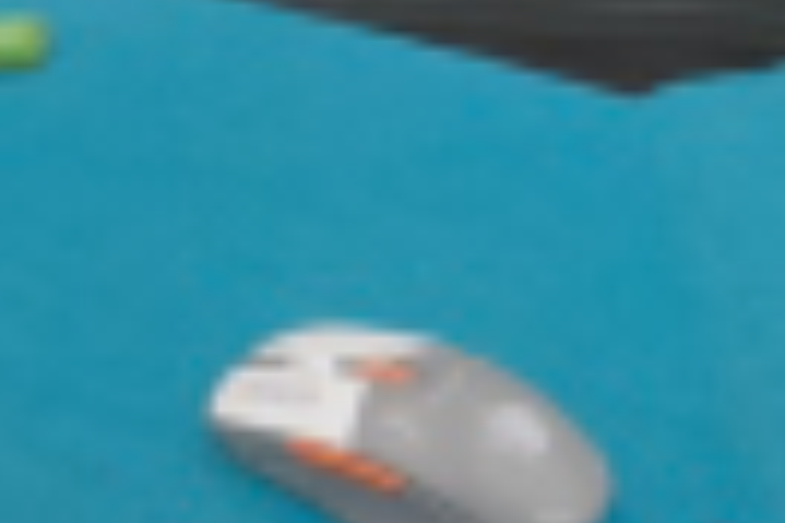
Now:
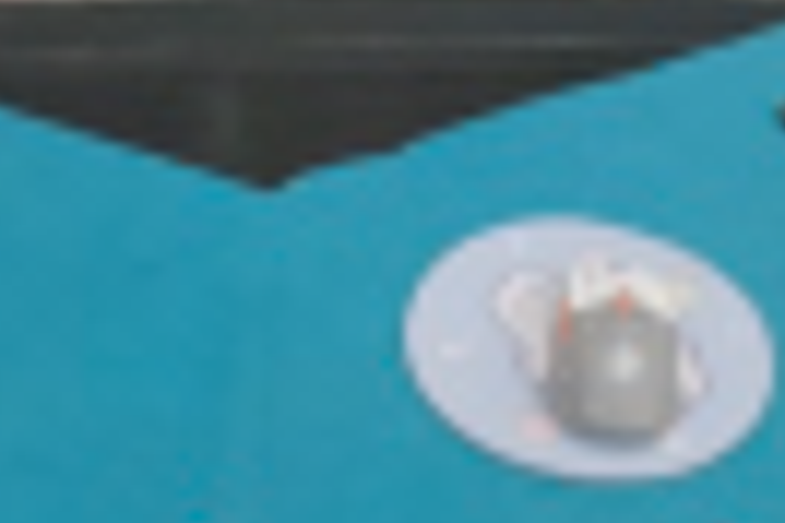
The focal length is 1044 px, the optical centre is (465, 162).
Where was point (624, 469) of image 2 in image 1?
out of view
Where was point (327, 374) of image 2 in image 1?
out of view
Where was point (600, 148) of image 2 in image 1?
out of view
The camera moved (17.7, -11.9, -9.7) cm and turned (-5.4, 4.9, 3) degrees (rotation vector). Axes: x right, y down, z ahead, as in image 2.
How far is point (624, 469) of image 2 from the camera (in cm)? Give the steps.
Same point in image 1: out of view, so can't triangulate
Estimated depth ~ 48.8 cm
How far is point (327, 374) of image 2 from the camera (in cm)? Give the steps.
Same point in image 1: out of view, so can't triangulate
Estimated depth ~ 53.9 cm
